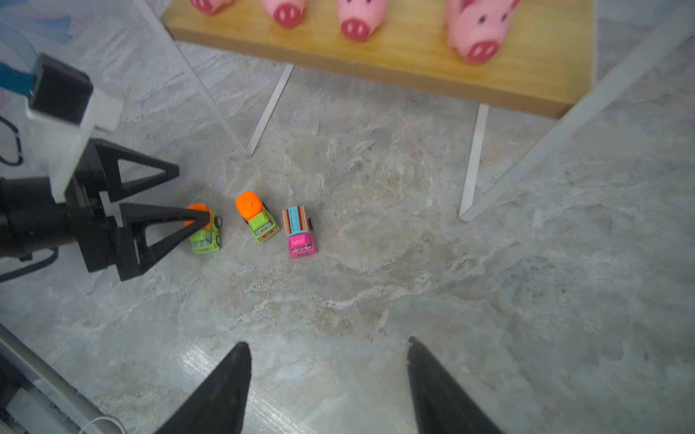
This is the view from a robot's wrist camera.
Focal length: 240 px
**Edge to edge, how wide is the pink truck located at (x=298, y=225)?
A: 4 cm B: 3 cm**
B

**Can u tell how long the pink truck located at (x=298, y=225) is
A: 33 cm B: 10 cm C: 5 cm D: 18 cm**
C

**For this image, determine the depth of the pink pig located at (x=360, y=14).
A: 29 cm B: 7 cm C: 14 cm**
C

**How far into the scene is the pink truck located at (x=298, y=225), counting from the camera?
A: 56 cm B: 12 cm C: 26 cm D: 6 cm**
C

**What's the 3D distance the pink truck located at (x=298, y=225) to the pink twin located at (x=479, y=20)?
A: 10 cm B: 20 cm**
B

